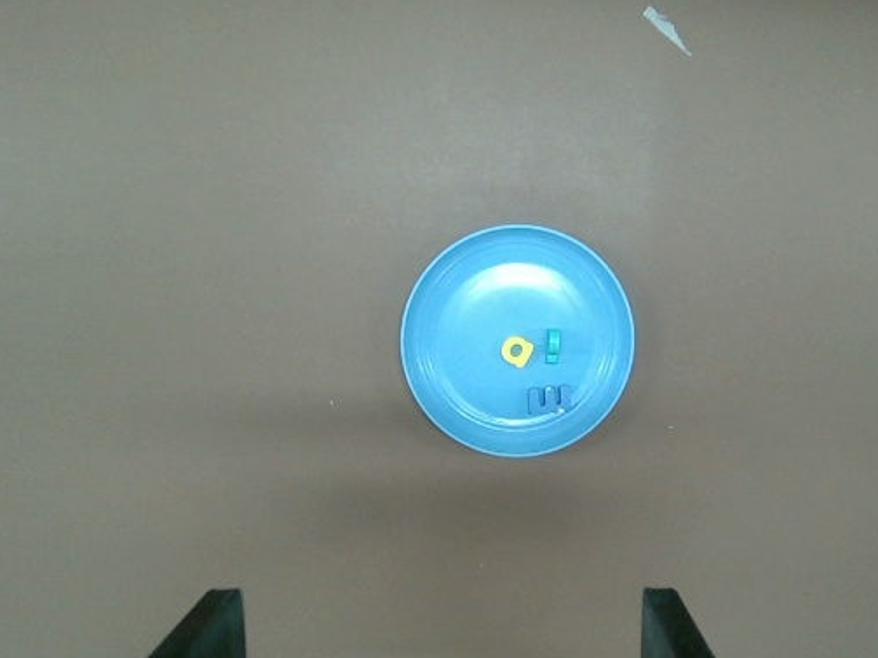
Give me the width of the blue plate, please.
A: 141.4 centimeters
B: 73.2 centimeters
C: 37.9 centimeters
D: 19.6 centimeters
D

